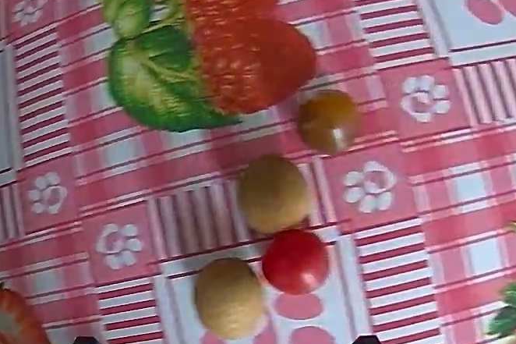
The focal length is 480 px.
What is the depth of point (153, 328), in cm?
18.0
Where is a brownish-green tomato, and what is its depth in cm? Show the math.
Pixel: (329, 120)
Opposite edges: (301, 137), (357, 108)
Apparent span = sqrt((357 - 301)^2 + (137 - 108)^2) = 63 px
Physical span ≈ 2.1 cm
Depth = focal length * physical span / apparent span = 480 * 2.1 / 63 = 16.0 cm
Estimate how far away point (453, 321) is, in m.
0.157
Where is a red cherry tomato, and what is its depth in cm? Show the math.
Pixel: (295, 260)
Opposite edges: (268, 247), (327, 277)
Apparent span = sqrt((327 - 268)^2 + (277 - 247)^2) = 66 px
Physical span ≈ 2.2 cm
Depth = focal length * physical span / apparent span = 480 * 2.2 / 66 = 16.0 cm
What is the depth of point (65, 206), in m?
0.191
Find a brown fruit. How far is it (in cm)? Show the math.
Pixel: (229, 299)
Opposite edges: (229, 258), (229, 338)
Apparent span = 338 - 258 = 80 px
Physical span ≈ 2.7 cm
Depth = focal length * physical span / apparent span = 480 * 2.7 / 80 = 16.2 cm
